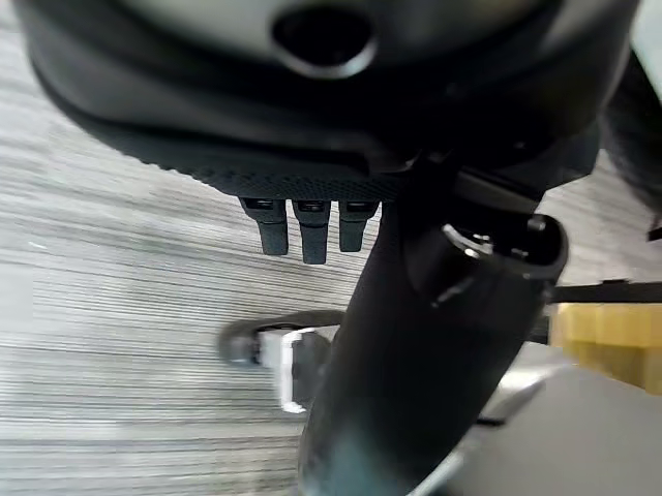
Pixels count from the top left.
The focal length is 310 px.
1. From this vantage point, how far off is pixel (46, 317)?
Around 36.4 cm.
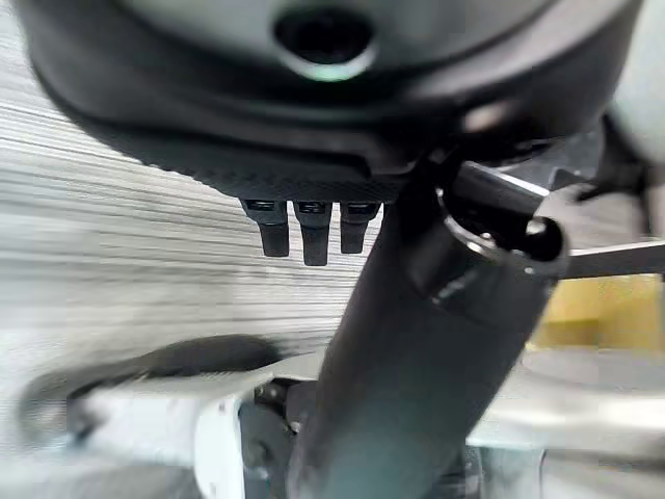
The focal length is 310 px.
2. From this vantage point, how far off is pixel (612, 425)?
Around 12.3 cm.
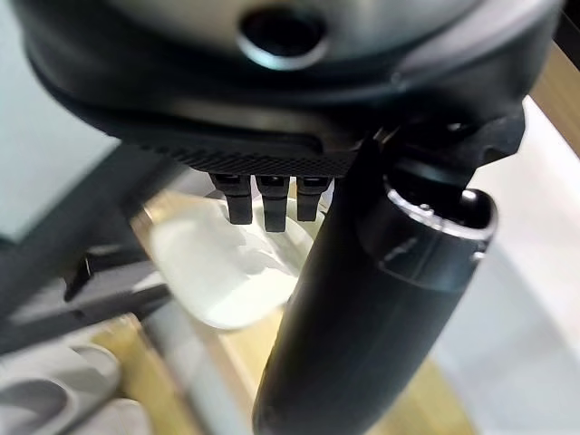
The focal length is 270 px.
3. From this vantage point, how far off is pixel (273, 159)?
Around 6.9 cm.
